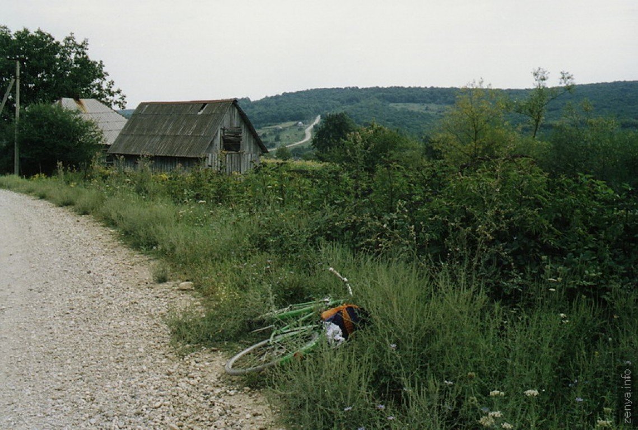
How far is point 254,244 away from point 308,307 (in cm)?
274

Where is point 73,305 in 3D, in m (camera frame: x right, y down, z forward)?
(-2.94, 1.08, 5.81)

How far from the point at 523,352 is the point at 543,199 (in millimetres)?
1919

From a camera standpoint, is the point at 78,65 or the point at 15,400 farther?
the point at 78,65

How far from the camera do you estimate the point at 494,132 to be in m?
46.0

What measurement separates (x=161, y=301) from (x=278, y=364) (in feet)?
8.63

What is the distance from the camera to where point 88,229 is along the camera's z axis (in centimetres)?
1014

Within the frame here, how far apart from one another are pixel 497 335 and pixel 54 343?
4097 mm

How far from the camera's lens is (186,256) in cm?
703

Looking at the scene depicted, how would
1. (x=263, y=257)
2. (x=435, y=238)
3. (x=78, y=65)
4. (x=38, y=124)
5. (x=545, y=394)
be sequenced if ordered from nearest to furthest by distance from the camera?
(x=545, y=394) < (x=435, y=238) < (x=263, y=257) < (x=38, y=124) < (x=78, y=65)

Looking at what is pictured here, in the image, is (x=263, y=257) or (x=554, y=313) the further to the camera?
(x=263, y=257)

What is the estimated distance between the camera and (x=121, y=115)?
47.0 meters

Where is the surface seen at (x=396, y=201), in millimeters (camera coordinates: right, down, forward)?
(970, -172, 6090)

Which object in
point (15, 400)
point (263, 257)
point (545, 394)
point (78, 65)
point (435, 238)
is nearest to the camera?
point (545, 394)

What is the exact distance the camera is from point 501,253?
4.43 m

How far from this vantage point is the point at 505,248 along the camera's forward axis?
4.68 m

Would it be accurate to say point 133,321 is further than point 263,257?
No

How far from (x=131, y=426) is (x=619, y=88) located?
89337 millimetres

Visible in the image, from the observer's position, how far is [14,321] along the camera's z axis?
17.6 ft

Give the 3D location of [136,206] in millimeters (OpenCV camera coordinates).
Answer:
(-3902, -174, 10367)

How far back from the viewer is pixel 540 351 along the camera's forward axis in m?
3.28

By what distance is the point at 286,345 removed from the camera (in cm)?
397

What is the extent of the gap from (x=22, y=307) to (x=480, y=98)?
1933 inches
